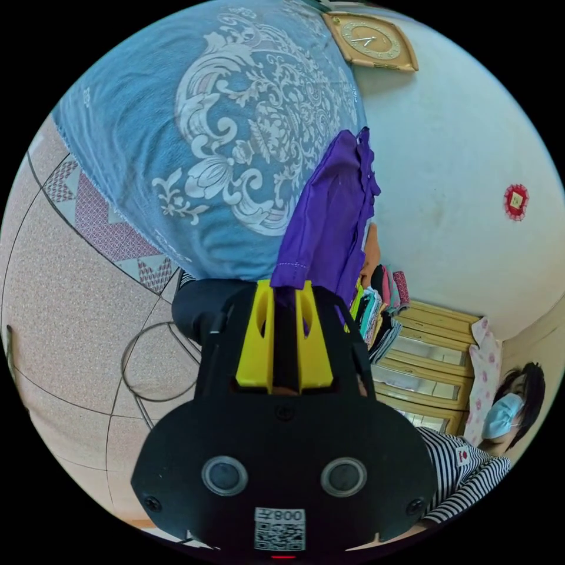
[request] Tell me the distance from the viewpoint to the spot at 216,244. (in millimeters) A rough figure will do. Just the number.
[reply] 190
[request] Tell me how far into the scene the spot at 314,379 sits, measured from the camera. (in millimeters) A rough figure will do. Just the number.
[reply] 63
[request] Of the spot at 404,205 and the spot at 278,203, which is a longer way from the camera?
[reply] spot at 404,205
[request] How far from the camera would you say the spot at 259,410 is in millimeters? A rough figure will do. Just the number.
[reply] 48
[request] camera distance: the spot at 415,316 less than the spot at 188,382? Write 1 for yes and 0 for no.
[reply] 0
[request] Measure how far the spot at 415,316 and the spot at 404,205 are from each other. (in millimeters) A rough figure will do. Just the number.
[reply] 1519
